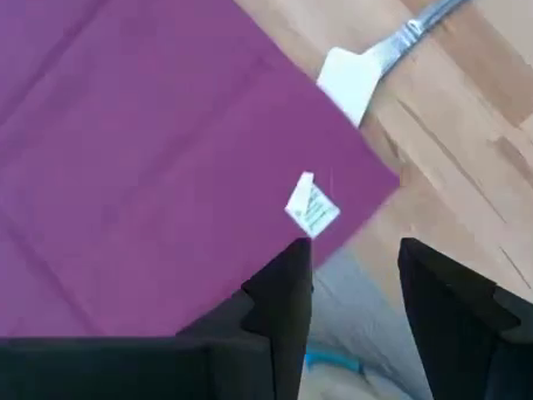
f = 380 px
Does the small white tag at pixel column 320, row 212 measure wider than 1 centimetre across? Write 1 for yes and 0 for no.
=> 1
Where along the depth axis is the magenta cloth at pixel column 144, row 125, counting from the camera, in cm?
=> 25.9 centimetres
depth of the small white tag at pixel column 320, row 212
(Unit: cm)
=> 24.2 centimetres
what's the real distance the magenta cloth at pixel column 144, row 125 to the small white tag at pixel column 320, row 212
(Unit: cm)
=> 13.6 centimetres
